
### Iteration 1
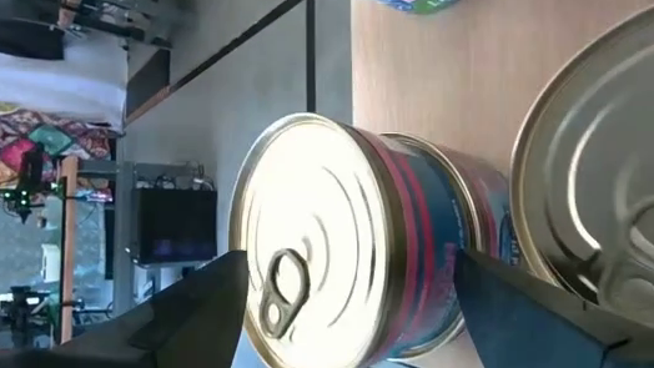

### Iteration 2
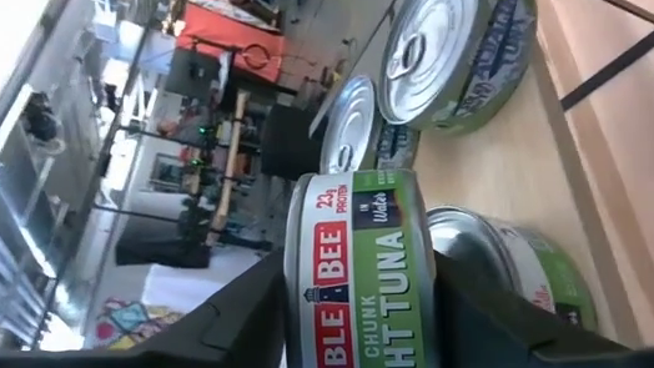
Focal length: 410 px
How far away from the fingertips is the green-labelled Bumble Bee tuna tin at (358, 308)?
0.028 meters.
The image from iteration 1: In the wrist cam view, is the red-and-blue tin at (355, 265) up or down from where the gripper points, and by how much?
Up by 0.003 meters.
